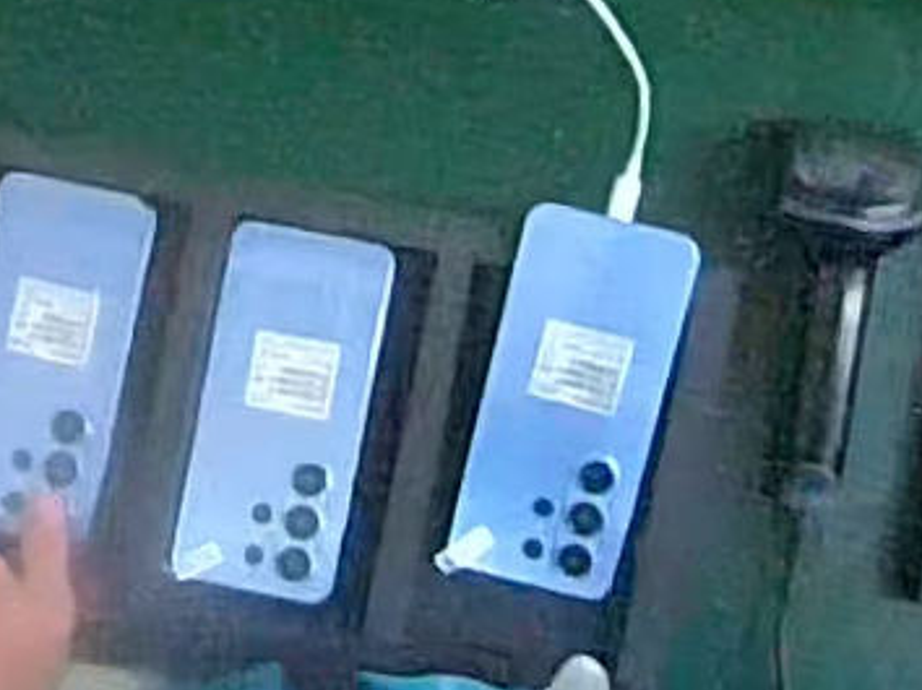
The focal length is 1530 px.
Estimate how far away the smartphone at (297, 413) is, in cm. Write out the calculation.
Edges: (316, 232), (248, 593)
Actual size parallel to the image plane ~ 17.1 cm
Size in the image = sqrt((316 - 248)**2 + (593 - 232)**2) = 367 px
Depth = focal length * actual size / size in the image = 1530 * 17.1 / 367 = 71.3 cm
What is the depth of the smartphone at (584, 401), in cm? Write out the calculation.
Edges: (614, 217), (520, 585)
Actual size parallel to the image plane ~ 17.2 cm
Size in the image = sqrt((614 - 520)**2 + (585 - 217)**2) = 380 px
Depth = focal length * actual size / size in the image = 1530 * 17.2 / 380 = 69.3 cm
